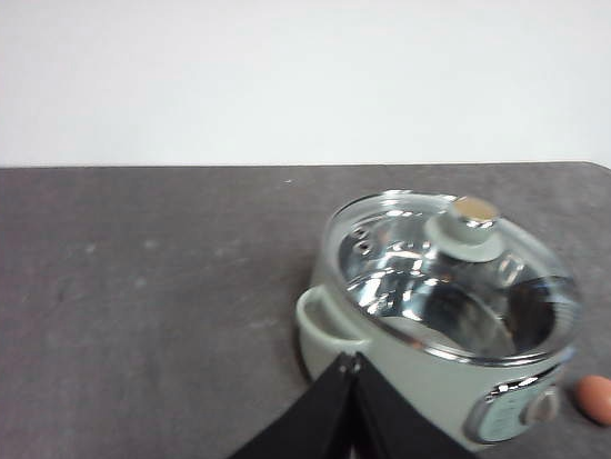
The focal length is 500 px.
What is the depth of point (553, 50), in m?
0.89
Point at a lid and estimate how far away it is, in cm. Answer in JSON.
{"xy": [449, 297], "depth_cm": 54.5}
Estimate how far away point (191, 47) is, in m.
0.66
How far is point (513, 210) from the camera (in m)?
0.86
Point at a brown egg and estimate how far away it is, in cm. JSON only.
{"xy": [604, 400], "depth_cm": 51.0}
